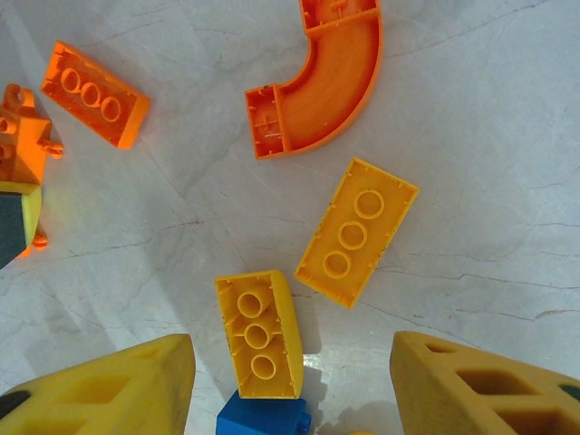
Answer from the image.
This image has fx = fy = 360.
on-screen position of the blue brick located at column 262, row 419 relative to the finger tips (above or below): Below.
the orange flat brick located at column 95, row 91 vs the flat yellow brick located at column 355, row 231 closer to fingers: The flat yellow brick.
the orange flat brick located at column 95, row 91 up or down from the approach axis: Up.
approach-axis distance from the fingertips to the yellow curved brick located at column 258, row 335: 0.066m.
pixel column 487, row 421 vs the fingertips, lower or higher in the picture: Lower.
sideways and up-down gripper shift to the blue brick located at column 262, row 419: Left 0.013m, down 0.096m.
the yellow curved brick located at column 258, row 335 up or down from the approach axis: Down.
